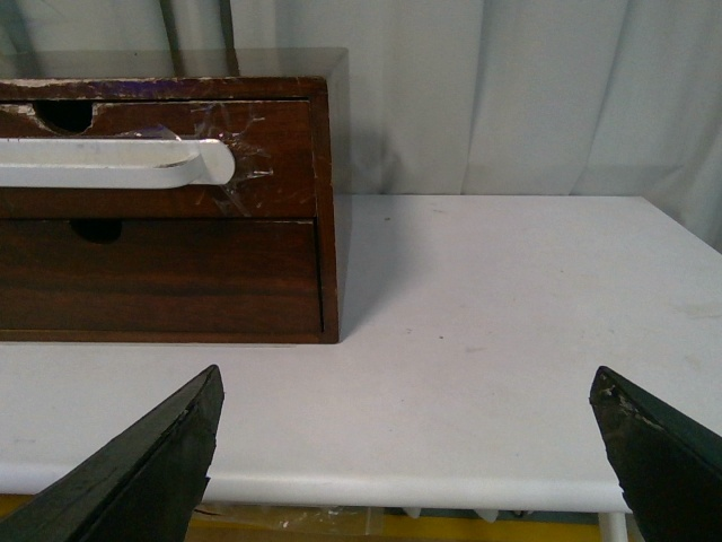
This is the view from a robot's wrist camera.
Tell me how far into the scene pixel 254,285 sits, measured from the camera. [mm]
353 mm
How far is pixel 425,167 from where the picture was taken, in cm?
65.0 cm
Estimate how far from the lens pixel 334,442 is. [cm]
30.4 cm
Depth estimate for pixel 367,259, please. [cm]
52.2 cm
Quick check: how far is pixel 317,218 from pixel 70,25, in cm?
49.0 cm
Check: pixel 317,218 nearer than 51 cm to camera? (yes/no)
Yes
